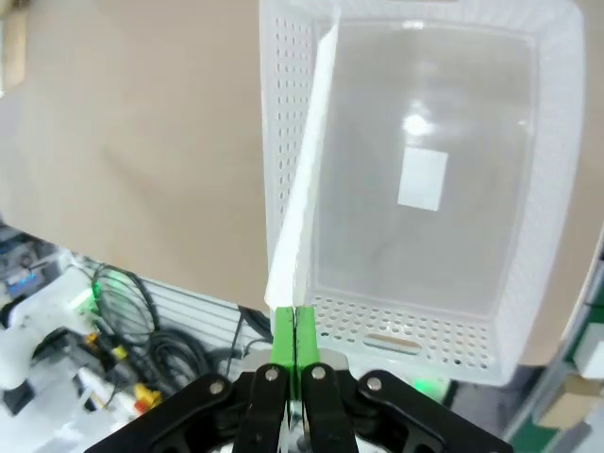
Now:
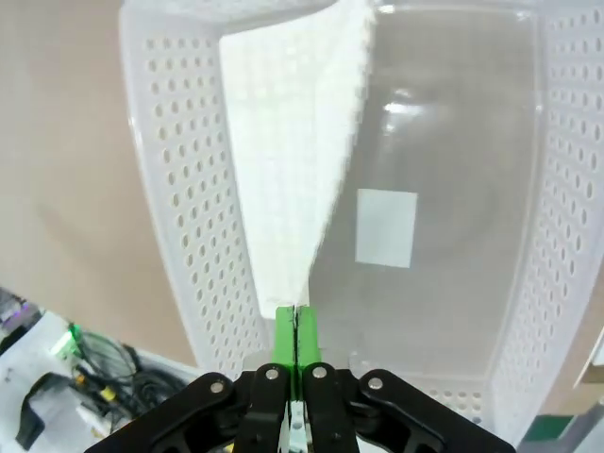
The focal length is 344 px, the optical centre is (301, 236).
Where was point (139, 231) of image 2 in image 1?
[213, 173]
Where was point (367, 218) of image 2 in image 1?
[409, 170]
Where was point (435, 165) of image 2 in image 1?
[460, 136]
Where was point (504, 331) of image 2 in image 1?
[505, 274]
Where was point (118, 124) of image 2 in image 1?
[212, 81]
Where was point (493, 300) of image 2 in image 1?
[497, 245]
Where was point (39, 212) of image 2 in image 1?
[104, 156]
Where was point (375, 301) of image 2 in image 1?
[407, 239]
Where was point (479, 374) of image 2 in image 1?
[485, 313]
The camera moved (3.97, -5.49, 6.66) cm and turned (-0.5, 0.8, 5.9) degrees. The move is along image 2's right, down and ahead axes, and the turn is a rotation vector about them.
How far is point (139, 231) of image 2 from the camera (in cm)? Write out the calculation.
Same point in image 1: (213, 173)
Lens distortion: too large to triangulate
Depth by eye ~ 28.2 cm
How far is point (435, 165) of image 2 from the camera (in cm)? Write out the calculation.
Same point in image 1: (460, 136)
Lens distortion: too large to triangulate
Depth by eye ~ 18.1 cm
